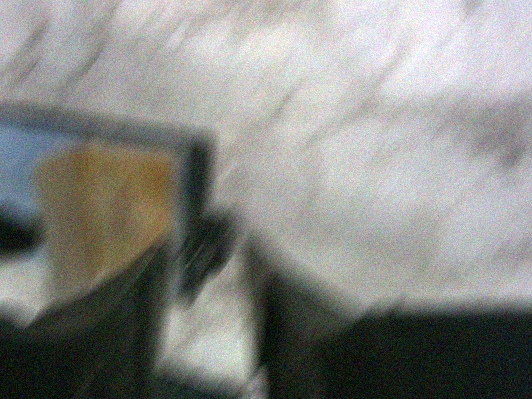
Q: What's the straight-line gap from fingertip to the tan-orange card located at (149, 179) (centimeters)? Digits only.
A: 7.0
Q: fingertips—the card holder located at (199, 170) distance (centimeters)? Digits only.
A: 6.0
